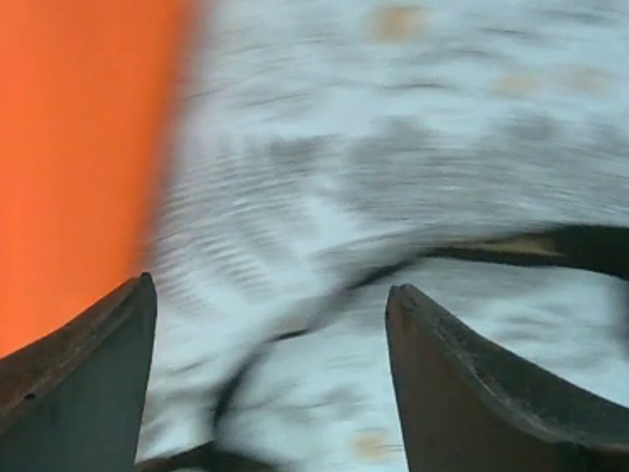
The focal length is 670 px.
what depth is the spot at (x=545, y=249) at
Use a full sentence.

Seen from the camera, the spot at (x=545, y=249) lies at a depth of 0.31 meters.

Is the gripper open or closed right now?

The gripper is open, with a gap between its two fingers.

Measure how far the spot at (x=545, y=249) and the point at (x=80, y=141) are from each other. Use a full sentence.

The actual distance between the spot at (x=545, y=249) and the point at (x=80, y=141) is close to 0.23 meters.

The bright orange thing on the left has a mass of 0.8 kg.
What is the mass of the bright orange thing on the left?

0.8 kg

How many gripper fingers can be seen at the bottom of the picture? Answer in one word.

Two

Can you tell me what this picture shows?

Two dark gripper fingers are held apart over a blurry pale surface with grey patterns, with a dark, thin, curving shape across it and a bright orange area on the left.

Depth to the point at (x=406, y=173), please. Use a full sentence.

From where the picture was taken, the point at (x=406, y=173) is about 0.33 meters away.

